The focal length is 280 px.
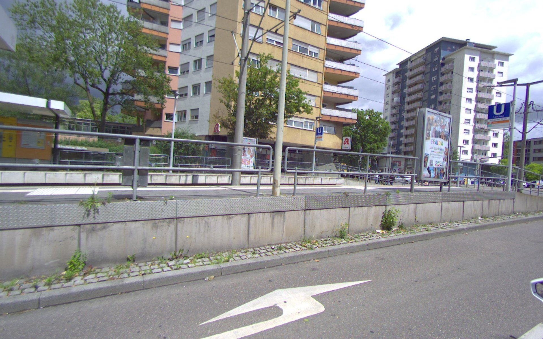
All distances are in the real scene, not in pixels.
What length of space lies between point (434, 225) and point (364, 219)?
2311 millimetres

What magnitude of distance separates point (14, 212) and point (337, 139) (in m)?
34.1

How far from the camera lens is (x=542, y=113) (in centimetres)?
2352

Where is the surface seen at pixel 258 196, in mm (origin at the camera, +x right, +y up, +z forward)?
(-269, -416, 4835)

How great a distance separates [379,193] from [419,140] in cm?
216

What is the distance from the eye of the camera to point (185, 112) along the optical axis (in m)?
32.8

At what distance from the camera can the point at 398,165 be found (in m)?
71.5

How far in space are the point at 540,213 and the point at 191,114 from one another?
31.0m

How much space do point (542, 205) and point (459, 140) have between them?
251 feet

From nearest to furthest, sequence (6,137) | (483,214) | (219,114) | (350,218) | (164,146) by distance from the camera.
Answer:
1. (350,218)
2. (483,214)
3. (6,137)
4. (164,146)
5. (219,114)

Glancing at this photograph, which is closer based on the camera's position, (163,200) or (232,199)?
(163,200)

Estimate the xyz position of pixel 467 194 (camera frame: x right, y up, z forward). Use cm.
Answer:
(608, -69, 872)

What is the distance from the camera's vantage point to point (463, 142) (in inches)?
3044

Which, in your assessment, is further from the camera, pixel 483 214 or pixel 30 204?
pixel 483 214

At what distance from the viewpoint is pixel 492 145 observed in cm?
7913

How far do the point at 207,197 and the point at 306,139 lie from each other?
29.2 metres

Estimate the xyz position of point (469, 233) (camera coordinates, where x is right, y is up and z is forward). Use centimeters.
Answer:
(484, -147, 688)

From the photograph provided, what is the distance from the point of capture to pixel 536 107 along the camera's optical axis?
23943mm

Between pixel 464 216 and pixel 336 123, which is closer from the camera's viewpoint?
pixel 464 216

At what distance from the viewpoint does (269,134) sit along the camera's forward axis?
30374 mm

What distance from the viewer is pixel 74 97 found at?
100 feet

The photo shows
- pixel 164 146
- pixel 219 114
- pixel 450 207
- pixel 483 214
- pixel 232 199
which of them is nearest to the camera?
pixel 232 199

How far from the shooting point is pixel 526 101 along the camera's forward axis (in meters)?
24.6
